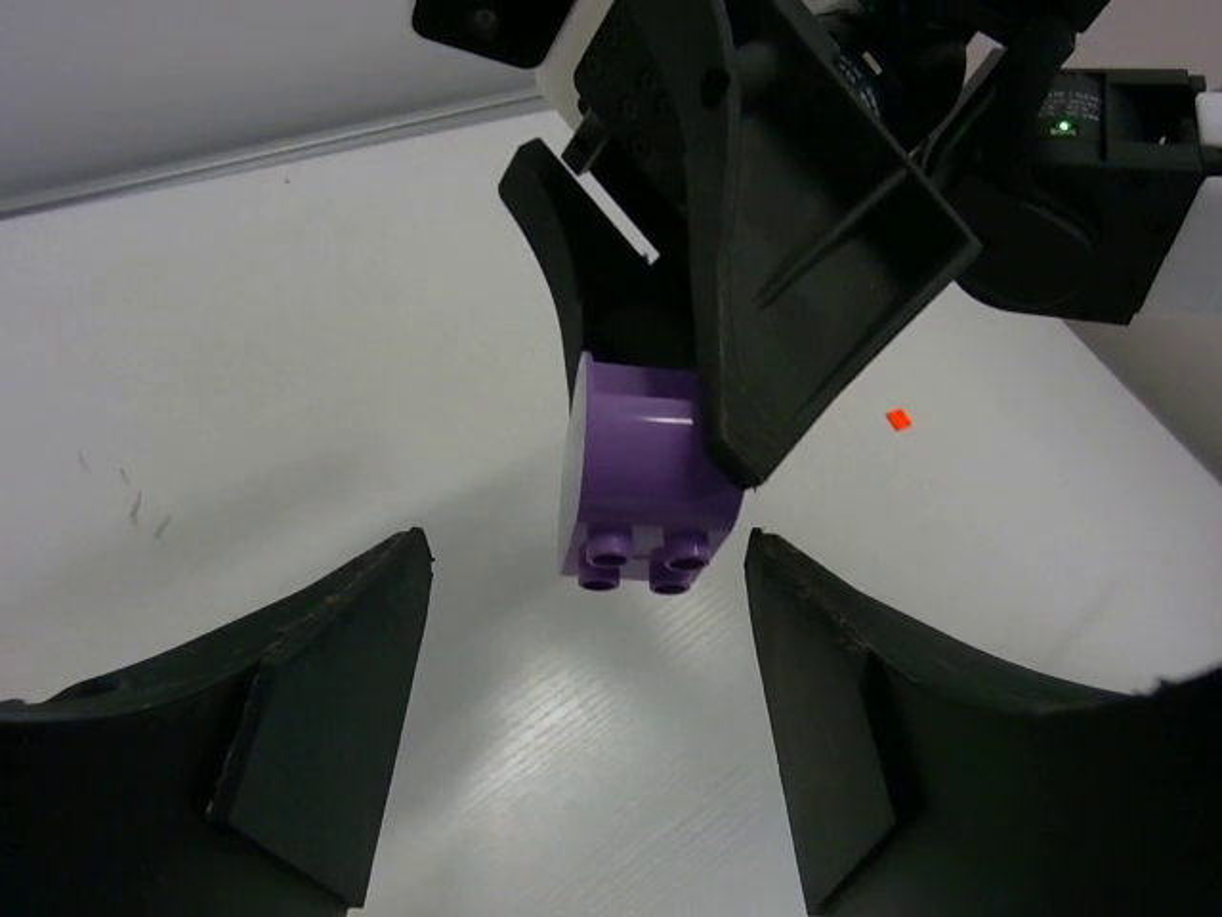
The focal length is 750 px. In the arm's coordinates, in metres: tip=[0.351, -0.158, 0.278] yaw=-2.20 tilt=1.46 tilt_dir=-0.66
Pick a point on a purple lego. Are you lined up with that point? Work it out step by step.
Purple lego: at (652, 507)
Going straight down, the gripper lands at: (465, 791)
Offset right in the image ≈ 0.010 m
Offset up in the image ≈ 0.005 m
Image right, in the arm's axes = (cos(yaw), sin(yaw)) = (cos(-2.20), sin(-2.20)) = (-0.589, -0.808)
Image up, in the arm's axes = (-sin(yaw), cos(yaw)) = (0.808, -0.589)
Move = offset right × image right + offset up × image up = 0.010 × (-0.589, -0.808) + 0.005 × (0.808, -0.589) = (-0.002, -0.011) m
Target = tip + move = (0.351, -0.158) + (-0.002, -0.011) = (0.349, -0.169) m
Distance to move = √((-0.002)² + (-0.011)²) = 0.011 m
Lined up (within 0.02 m)? 0.011 < 0.02, so yes
